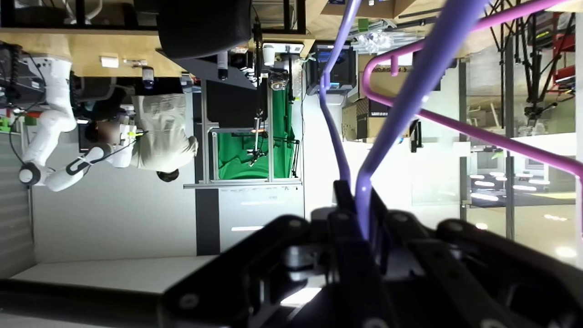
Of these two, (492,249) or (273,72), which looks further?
(273,72)

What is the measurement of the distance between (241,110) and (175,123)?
1.727 ft

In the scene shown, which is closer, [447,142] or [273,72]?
[273,72]

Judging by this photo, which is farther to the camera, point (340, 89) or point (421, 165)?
point (421, 165)

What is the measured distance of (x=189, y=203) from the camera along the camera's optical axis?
4357 mm

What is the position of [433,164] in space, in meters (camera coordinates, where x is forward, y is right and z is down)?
(4.931, 2.079, -0.017)

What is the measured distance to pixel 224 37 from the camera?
0.782 meters

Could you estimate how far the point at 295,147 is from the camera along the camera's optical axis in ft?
12.957

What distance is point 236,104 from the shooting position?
8.955ft

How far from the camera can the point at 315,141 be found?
14.696 ft

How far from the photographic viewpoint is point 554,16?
300.2 centimetres

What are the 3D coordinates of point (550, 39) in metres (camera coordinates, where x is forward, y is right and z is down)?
(3.116, 2.402, -1.173)

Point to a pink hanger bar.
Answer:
(501, 139)

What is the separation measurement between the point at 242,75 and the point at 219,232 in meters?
2.860

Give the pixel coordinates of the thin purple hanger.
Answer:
[412,98]

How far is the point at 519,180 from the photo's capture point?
4151 mm

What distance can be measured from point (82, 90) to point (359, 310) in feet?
13.178

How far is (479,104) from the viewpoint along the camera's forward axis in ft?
15.393

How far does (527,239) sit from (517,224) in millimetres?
197
